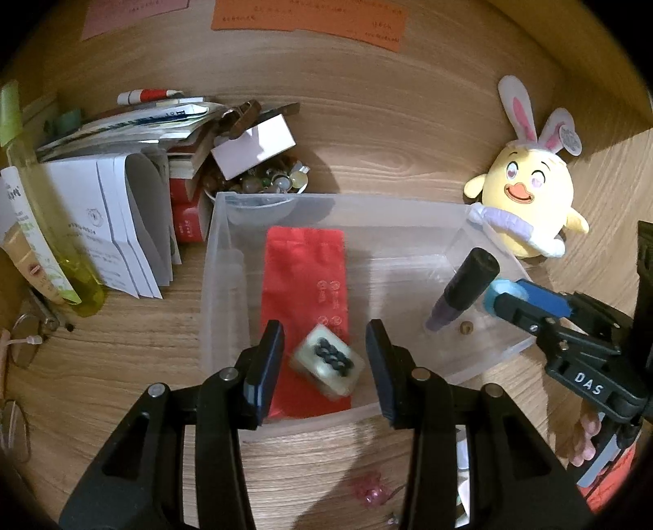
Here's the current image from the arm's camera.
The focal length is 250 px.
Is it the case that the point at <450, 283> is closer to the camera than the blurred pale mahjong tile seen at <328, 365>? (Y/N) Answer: N.
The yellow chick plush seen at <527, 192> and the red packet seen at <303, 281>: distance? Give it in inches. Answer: 12.6 in.
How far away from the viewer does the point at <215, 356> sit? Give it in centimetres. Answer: 9.8 cm.
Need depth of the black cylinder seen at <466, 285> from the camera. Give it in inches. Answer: 6.1 in.
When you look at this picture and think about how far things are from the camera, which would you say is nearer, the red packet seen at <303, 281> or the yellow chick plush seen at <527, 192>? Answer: The red packet.
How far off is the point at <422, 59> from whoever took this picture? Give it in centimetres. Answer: 21.1 cm.
